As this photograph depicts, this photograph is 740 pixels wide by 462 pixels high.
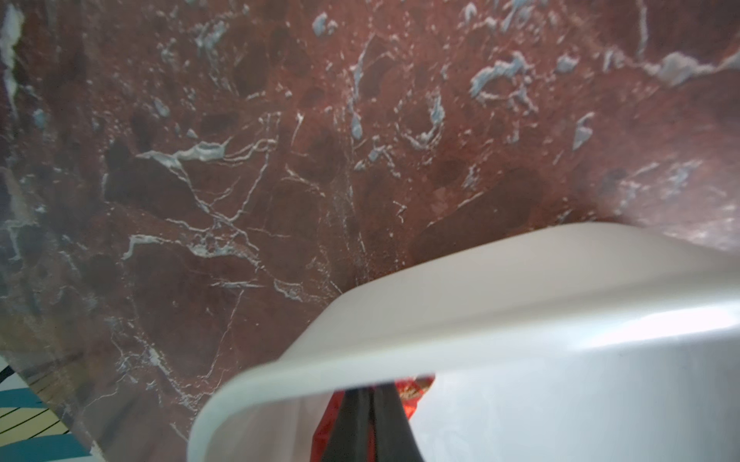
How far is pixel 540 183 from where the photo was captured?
8.7cm

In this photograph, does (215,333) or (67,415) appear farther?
(67,415)

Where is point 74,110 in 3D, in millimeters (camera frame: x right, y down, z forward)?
(-155, -59, 136)

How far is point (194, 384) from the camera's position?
0.174 meters

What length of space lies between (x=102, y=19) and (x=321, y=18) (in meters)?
0.108

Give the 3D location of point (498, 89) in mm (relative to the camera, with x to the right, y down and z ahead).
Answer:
(41, -42, 83)

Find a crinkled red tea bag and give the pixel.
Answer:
[416,393]

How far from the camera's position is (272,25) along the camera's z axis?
3.81 inches

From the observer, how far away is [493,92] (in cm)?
8.3

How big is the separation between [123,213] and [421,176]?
16.8 centimetres

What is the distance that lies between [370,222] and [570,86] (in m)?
0.077

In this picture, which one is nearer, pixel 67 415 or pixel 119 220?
pixel 119 220

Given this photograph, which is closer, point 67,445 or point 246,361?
point 246,361

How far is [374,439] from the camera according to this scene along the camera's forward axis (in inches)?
2.60

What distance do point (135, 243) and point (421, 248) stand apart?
0.164 meters

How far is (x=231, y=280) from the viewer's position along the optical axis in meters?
0.138

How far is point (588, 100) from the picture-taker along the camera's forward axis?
0.254 ft

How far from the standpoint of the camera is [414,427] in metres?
0.125
